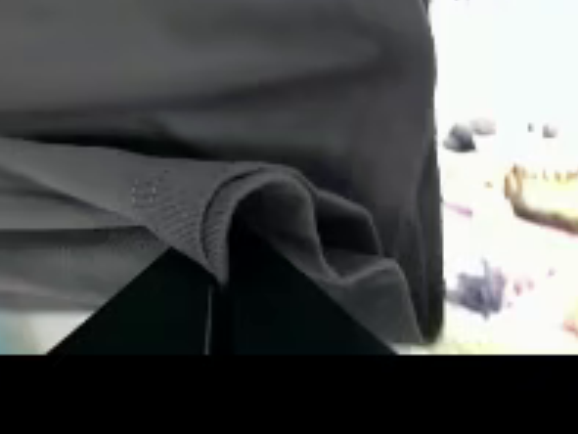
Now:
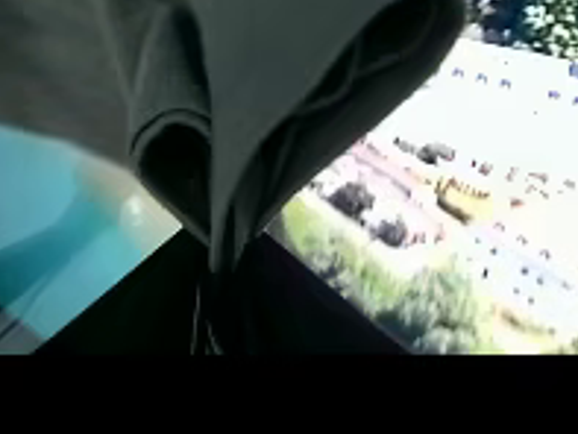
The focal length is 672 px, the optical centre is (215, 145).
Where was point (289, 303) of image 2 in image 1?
on the gripper
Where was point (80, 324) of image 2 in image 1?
on the gripper
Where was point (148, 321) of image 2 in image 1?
on the gripper
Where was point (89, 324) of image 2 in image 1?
on the gripper
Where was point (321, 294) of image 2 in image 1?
on the gripper
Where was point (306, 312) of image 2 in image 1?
on the gripper
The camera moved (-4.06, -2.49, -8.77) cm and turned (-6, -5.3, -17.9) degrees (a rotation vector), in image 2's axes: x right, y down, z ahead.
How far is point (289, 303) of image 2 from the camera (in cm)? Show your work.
Same point in image 1: it moves with the camera, so can't triangulate
Depth by eye: about 13.7 cm
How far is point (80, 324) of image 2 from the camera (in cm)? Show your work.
Same point in image 1: it moves with the camera, so can't triangulate
Depth by eye: about 12.9 cm
